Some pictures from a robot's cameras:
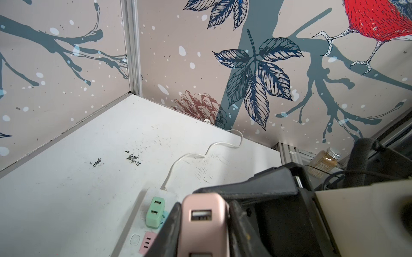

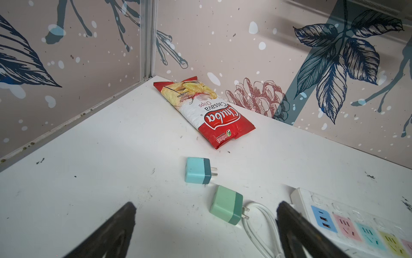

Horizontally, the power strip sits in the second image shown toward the right.
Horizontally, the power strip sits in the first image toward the left.
